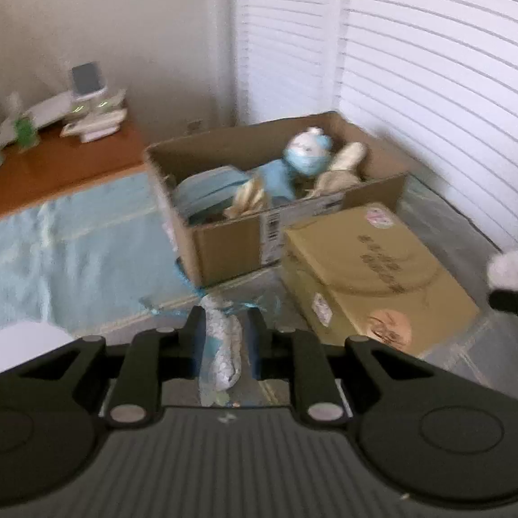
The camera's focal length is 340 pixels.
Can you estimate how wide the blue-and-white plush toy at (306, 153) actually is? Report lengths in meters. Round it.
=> Somewhere near 0.05 m.
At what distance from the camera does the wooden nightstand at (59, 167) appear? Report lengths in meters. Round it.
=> About 0.55 m from the camera.
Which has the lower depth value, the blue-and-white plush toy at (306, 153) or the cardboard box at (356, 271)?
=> The cardboard box, it seems.
